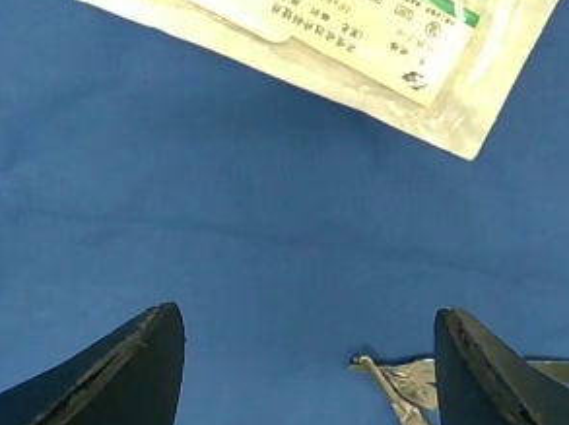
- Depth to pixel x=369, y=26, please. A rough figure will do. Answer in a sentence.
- Pixel x=369, y=26 sits 224 mm from the camera.
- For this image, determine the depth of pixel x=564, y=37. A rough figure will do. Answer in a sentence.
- Pixel x=564, y=37 sits 227 mm from the camera.
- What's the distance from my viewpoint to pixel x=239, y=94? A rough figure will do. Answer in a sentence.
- From where the picture was taken, pixel x=239, y=94 is about 238 mm away.
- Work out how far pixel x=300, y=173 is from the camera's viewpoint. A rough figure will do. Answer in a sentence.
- The range from the camera to pixel x=300, y=173 is 245 mm.
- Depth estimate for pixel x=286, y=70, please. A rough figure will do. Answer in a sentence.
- Looking through the camera, pixel x=286, y=70 is about 232 mm away.
